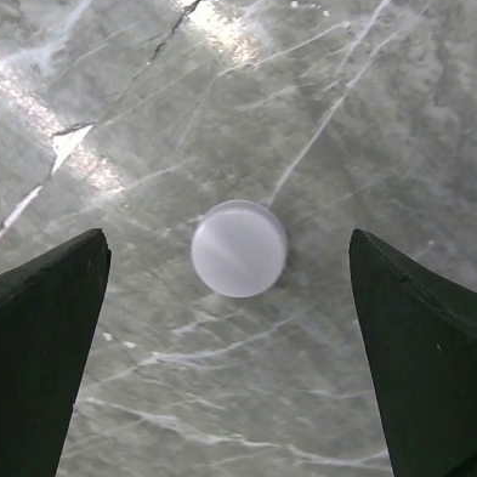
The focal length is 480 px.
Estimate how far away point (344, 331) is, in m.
0.209
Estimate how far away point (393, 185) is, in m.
0.195
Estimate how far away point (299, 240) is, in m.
0.203
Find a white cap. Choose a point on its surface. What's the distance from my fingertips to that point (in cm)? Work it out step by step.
Where the fingertips would meet: at (226, 242), depth ≈ 14.9 cm
White cap: at (240, 239), depth ≈ 19.5 cm
Ahead = object depth − fingertip depth = 19.5 − 14.9 = 4.6 cm
Right of the fingertips ≈ 0.4 cm
Down from the fingertips ≈ 0.5 cm
Distance = √(ahead² + right² + down²) = √(4.6² + 0.4² + 0.5²) = 4.6 cm
